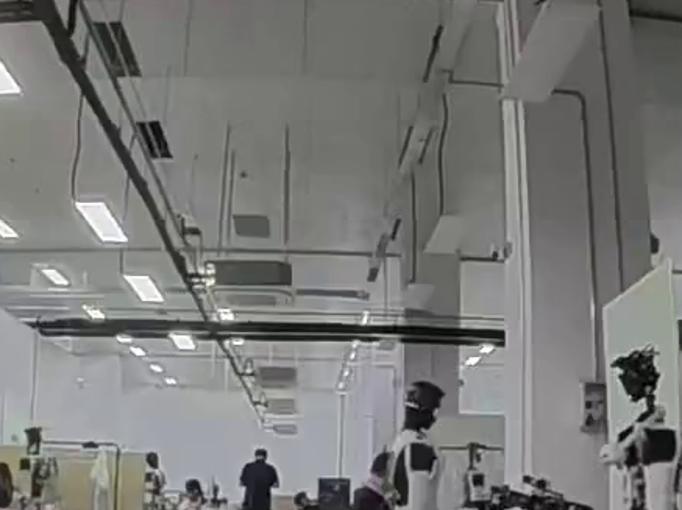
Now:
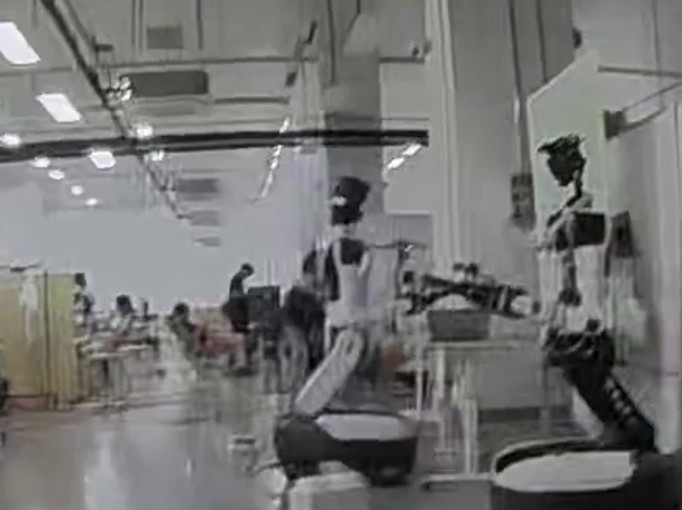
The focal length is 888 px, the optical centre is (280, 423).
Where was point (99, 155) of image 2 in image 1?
[180, 336]
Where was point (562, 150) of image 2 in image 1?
[635, 365]
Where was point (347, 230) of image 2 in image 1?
[419, 434]
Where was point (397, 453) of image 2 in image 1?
out of view
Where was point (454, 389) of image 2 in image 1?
out of view
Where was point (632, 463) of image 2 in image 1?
out of view
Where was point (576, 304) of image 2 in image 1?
out of view
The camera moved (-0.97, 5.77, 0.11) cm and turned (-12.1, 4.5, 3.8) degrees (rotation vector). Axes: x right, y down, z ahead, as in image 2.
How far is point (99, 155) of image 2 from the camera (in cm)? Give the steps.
Same point in image 1: (180, 336)
Lens distortion: too large to triangulate
Estimated depth ≈ 747.9 cm
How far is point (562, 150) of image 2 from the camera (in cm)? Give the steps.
Same point in image 1: (635, 365)
Lens distortion: too large to triangulate
Estimated depth ≈ 306.9 cm
